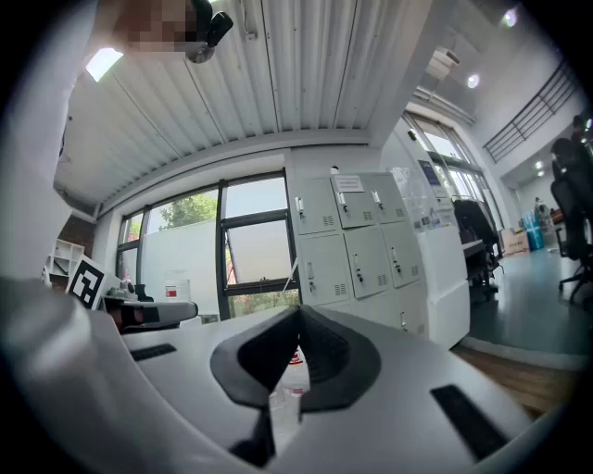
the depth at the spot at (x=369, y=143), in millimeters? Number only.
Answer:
1658
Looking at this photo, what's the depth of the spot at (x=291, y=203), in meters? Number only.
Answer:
0.967
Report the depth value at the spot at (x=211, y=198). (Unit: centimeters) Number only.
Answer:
186.8
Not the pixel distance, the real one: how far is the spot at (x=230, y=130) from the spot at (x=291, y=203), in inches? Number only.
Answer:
57.2
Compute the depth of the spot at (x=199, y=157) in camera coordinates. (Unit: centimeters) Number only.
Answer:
152.5
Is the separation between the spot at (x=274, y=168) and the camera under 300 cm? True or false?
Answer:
true
